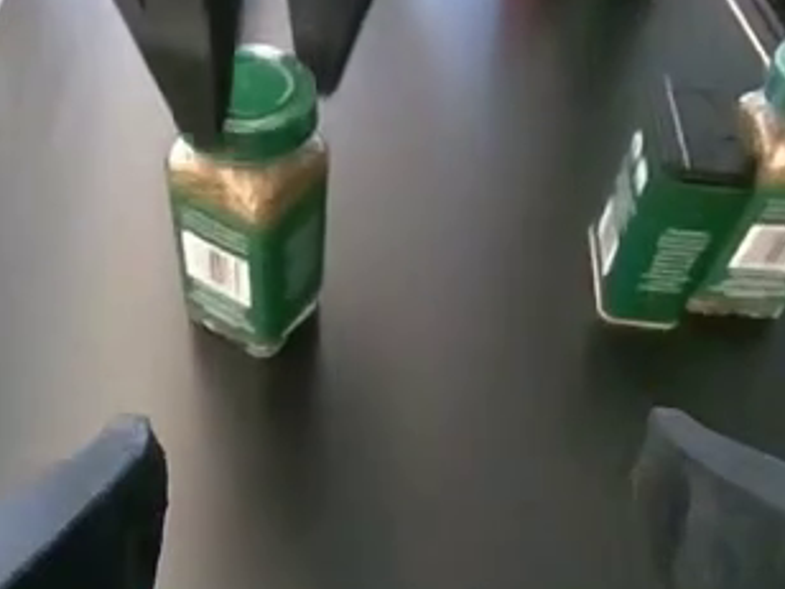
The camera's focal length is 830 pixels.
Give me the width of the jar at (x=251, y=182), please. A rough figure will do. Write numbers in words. fifty-one millimetres
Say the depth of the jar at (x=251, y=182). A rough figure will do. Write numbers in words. two hundred fifty-three millimetres
